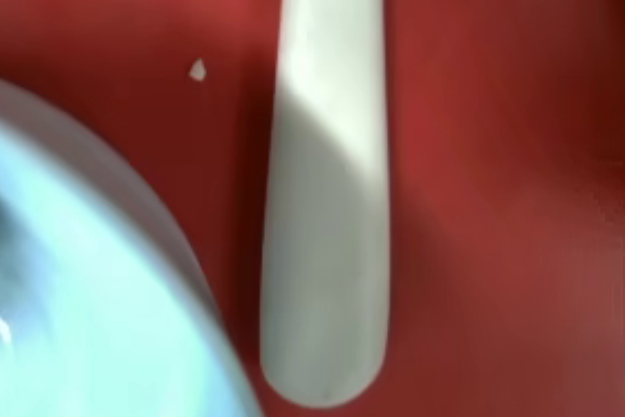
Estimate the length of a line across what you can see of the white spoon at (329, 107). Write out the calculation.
Actual size ≈ 1.7 cm
Edge pixels: (274, 107), (384, 107)
Size in pixels = 384 - 274 = 110 px
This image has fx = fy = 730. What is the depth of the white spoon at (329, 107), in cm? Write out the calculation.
Depth = focal length × actual size / size in pixels = 730 × 1.7 / 110 = 11.3 cm
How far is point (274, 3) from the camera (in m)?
0.107
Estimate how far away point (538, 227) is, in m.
0.128
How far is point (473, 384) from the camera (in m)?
0.140
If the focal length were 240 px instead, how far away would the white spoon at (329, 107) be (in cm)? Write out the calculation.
Depth = focal length × actual size / size in pixels = 240 × 1.7 / 110 = 3.7 cm
